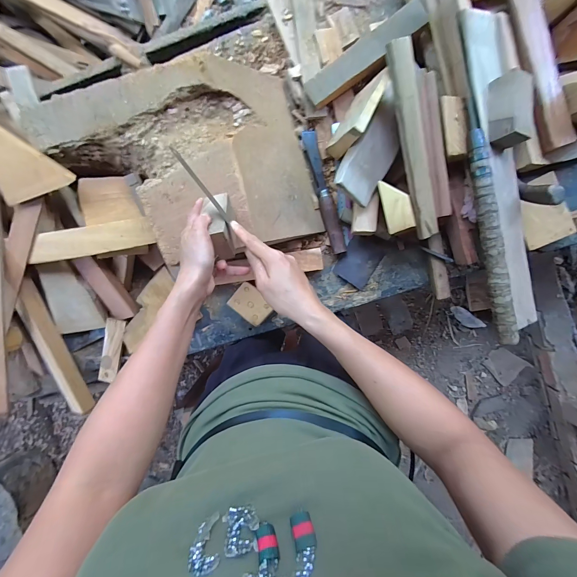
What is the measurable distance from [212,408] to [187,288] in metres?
0.16

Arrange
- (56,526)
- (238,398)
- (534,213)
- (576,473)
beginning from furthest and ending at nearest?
(576,473) > (534,213) > (238,398) > (56,526)

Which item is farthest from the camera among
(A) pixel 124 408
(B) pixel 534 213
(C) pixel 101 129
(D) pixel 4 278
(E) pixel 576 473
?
(E) pixel 576 473

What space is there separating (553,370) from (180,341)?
1525mm

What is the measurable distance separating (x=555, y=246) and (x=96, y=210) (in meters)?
0.96

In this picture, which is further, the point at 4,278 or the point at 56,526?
the point at 4,278

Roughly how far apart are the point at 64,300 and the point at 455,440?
2.462ft

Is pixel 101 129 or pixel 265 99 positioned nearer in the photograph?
pixel 101 129

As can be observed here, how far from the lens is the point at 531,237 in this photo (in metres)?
0.61

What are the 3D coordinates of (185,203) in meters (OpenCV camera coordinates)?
(-0.176, -0.146, 0.496)

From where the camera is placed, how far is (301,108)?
1.978 ft

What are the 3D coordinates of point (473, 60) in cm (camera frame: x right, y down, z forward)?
(31.1, -38.4, 49.1)

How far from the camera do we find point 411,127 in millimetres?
485

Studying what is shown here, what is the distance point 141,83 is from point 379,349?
0.56m

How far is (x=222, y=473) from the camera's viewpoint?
0.20 metres

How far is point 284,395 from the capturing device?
359 mm

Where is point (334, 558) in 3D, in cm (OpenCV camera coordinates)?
(2.4, 14.0, 15.1)

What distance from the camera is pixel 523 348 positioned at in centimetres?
131.0

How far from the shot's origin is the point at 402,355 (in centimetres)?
130.9

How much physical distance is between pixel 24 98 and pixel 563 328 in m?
1.76

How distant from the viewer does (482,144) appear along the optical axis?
496 mm

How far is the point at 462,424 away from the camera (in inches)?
11.42

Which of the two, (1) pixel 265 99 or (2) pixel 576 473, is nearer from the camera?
(1) pixel 265 99
